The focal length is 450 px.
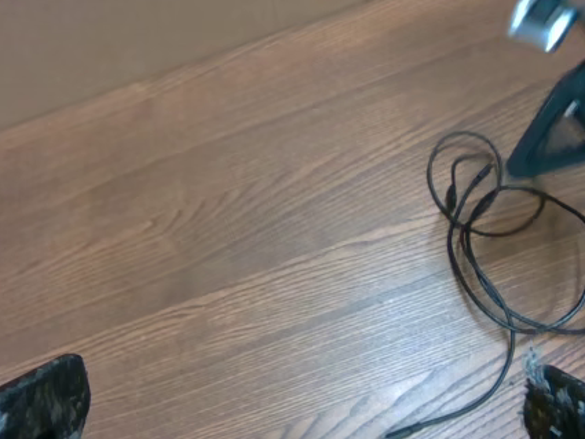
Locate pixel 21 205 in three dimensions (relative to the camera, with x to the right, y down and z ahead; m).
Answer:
(-0.363, -0.018, 0.614)

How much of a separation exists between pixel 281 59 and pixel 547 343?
506 millimetres

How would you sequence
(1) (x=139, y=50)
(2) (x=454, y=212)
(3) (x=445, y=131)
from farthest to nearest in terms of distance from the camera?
(1) (x=139, y=50), (3) (x=445, y=131), (2) (x=454, y=212)

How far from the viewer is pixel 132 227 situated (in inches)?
22.33

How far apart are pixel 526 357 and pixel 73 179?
0.591 m

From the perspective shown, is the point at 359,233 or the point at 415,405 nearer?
the point at 415,405

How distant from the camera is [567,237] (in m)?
0.468

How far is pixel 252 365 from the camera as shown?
0.462 m

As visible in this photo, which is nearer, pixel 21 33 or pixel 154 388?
pixel 154 388

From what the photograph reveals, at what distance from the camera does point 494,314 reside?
1.454 ft

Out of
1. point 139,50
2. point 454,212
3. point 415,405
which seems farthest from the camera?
point 139,50

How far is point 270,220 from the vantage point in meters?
0.539

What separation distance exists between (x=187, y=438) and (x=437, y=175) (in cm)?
39.5

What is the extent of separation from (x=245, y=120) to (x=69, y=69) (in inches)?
10.46

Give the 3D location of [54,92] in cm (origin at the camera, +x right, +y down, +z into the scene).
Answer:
(-34.9, -18.6, 67.3)

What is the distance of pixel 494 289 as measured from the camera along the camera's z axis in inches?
17.77

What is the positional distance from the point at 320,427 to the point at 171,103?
480mm

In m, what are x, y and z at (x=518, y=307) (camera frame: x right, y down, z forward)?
(0.230, 0.090, 0.443)

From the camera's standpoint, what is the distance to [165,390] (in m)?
0.465

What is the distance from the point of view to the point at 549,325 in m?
0.428

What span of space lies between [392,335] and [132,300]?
29.4 centimetres

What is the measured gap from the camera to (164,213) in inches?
22.38
